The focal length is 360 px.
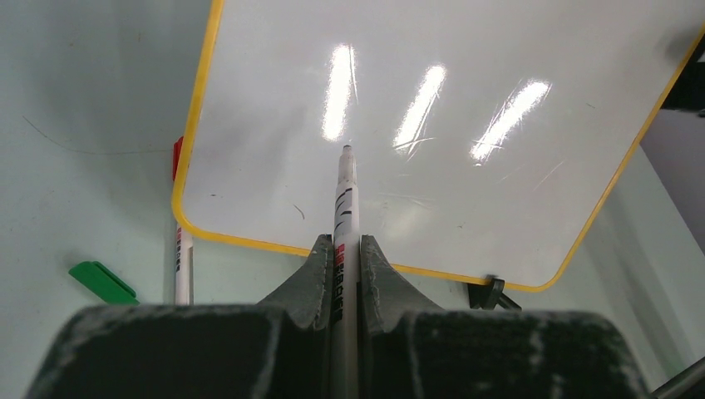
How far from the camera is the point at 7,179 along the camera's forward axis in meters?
0.216

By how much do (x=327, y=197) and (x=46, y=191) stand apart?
17.6 centimetres

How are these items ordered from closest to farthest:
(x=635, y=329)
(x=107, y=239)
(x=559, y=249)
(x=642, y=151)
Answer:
(x=107, y=239), (x=559, y=249), (x=635, y=329), (x=642, y=151)

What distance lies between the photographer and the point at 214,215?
23.2 cm

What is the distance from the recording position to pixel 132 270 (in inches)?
8.89

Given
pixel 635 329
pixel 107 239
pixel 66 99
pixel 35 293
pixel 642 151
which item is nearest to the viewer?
pixel 35 293

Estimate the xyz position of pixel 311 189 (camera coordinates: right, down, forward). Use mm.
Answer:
(-30, -7, 245)

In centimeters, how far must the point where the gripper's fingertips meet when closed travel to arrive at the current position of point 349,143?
10.7

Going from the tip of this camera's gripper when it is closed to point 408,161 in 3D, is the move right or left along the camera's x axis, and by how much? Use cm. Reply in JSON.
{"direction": "right", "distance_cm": 4.0}

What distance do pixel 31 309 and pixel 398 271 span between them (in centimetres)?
23.5

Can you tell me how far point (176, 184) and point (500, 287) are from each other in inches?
10.80

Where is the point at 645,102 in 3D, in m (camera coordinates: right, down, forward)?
(0.240, -0.081, 0.293)

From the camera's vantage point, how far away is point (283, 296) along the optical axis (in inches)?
3.36

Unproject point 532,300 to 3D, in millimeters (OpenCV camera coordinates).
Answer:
(187, 106, 375)

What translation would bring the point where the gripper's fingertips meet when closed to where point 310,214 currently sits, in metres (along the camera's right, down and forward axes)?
(-0.030, -0.009, 0.102)

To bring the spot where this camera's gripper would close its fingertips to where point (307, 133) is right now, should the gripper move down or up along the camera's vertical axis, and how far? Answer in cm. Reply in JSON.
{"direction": "up", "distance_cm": 6.2}

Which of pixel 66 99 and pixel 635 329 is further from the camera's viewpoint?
pixel 635 329

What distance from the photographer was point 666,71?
0.940 feet

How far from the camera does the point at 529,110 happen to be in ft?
0.874

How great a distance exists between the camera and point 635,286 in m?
0.469

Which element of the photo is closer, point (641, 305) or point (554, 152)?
point (554, 152)

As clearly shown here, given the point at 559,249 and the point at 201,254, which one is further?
the point at 559,249

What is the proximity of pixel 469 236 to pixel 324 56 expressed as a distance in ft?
0.591

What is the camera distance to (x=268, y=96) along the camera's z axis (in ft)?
0.709

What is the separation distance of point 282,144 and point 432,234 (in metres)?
0.137

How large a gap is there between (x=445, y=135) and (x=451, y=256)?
103 millimetres

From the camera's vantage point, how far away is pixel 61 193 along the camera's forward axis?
0.225 metres
